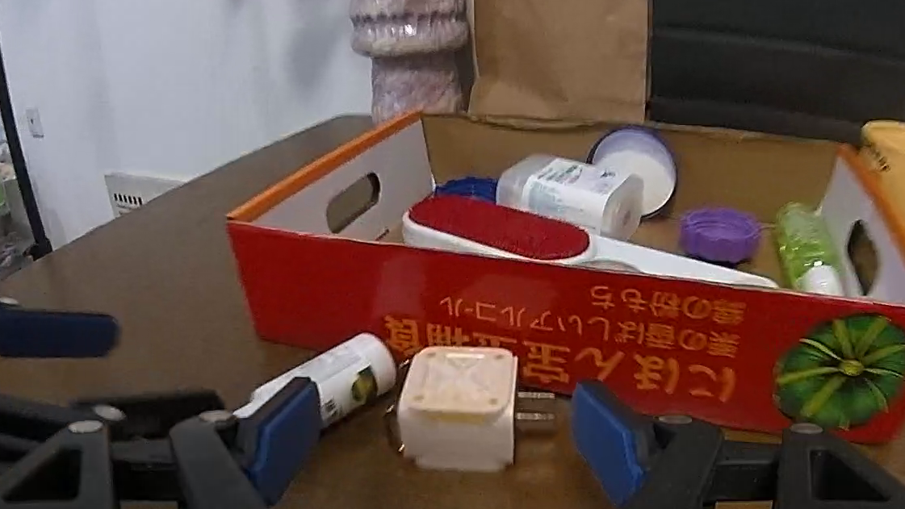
To touch the adapter, would the camera have to travel farther than the white jar is from it?
Answer: no
In the camera's view, which way would the purple lid need to slide to line up with the bottle located at <333, 379>: left or right?
Answer: left
Which thirds line could the purple lid reach without crossing the centre of the frame: left or right?
Answer: right
In a depth visualization where nearer surfaces are drawn brighter, which would appear brighter, the bottle located at <333, 379> or the white jar?
Answer: the bottle
Along the camera's left-right direction, which way would the bottle located at <333, 379> have to move to get farther from the white jar: left or right?
Answer: left
